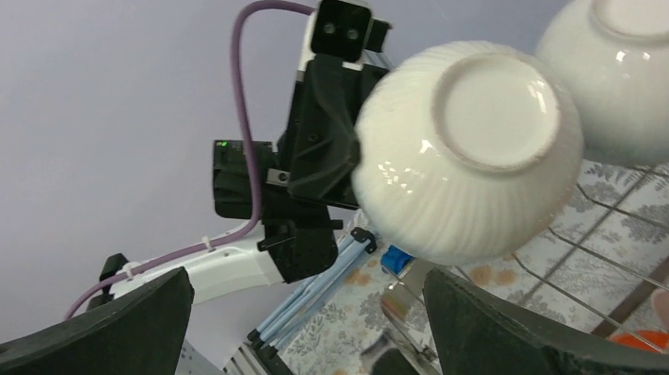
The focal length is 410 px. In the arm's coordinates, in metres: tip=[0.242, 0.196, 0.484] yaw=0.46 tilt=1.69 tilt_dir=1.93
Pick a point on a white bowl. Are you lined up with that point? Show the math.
White bowl: pixel (468, 128)
Going straight down, the gripper lands at: (405, 347)
Error right in the image ~ 0.070 m
Error up in the image ~ 0.064 m
Image right, in the arm's axes = (cos(yaw), sin(yaw)) = (cos(0.46), sin(0.46)) = (0.896, 0.444)
Image up, in the arm's axes = (-sin(yaw), cos(yaw)) = (-0.444, 0.896)
Move = error right * image right + error up * image up = 0.070 * (0.896, 0.444) + 0.064 * (-0.444, 0.896) = (0.034, 0.088) m
Target = tip + move = (0.242, 0.196) + (0.034, 0.088) = (0.276, 0.284) m
Length of the move = sqrt(0.034**2 + 0.088**2) = 0.094 m
Lined up (within 0.02 m)? 0.094 >= 0.02, so no
